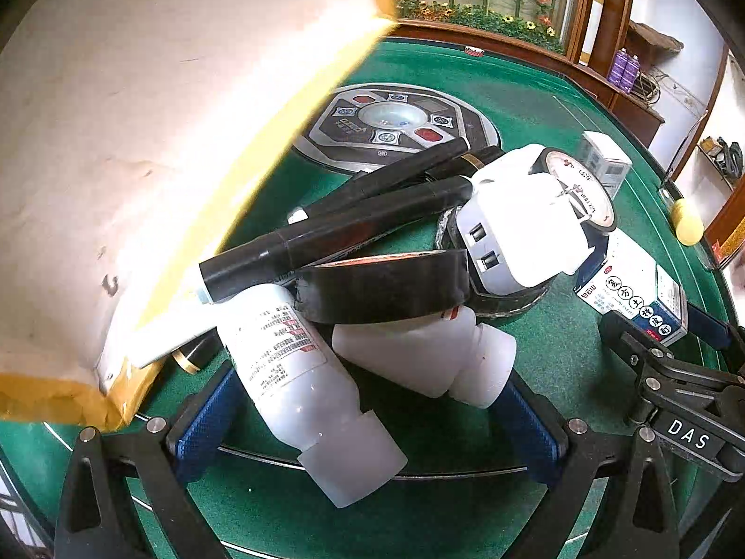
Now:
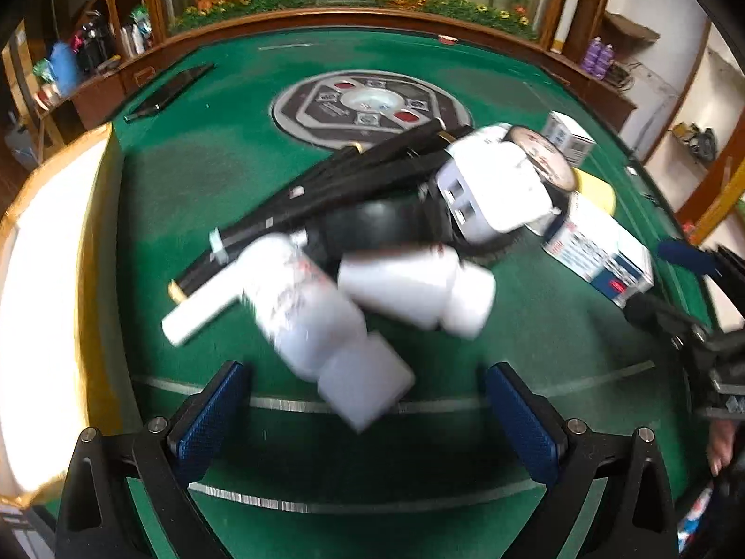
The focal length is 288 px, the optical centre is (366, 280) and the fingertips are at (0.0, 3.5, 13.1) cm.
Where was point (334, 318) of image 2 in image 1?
[320, 393]
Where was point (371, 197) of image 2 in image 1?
[381, 233]
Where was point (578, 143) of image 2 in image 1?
[612, 167]
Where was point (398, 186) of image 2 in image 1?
[412, 218]
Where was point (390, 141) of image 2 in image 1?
[408, 163]
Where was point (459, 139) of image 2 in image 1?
[485, 163]
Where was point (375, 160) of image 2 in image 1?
[389, 187]
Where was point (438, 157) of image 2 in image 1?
[460, 185]
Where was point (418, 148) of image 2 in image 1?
[438, 173]
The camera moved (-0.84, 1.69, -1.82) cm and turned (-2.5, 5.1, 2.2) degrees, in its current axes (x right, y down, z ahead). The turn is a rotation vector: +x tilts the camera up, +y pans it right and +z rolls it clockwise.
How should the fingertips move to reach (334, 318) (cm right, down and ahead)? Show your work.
Same point in image 1: (320, 393)
Lens distortion: too large to triangulate
Depth by eye ≈ 9.7 cm
Right of the camera = (x − centre x) × depth ÷ focal length = (334 − 366) × 9.7 ÷ 288 = -1.1 cm
Down from the camera = (y − centre y) × depth ÷ focal length = (318 − 280) × 9.7 ÷ 288 = 1.3 cm
Offset = (right, down, depth) − fingertips = (-1.1, 1.3, 9.7) − (0.0, 3.5, 13.1) = (-1.1, -2.2, -3.4) cm
If I closed now, would that point be between the fingertips? no
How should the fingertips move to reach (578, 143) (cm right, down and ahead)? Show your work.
Same point in image 1: (612, 167)
Lens distortion: too large to triangulate
Depth by eye ≈ 17.5 cm
Right of the camera ≈ 18.0 cm
Down from the camera ≈ -11.6 cm
Offset = (right, down, depth) − fingertips = (18.0, -11.6, 17.5) − (0.0, 3.5, 13.1) = (18.0, -15.1, 4.4) cm
If I closed now, would that point be between the fingertips? no
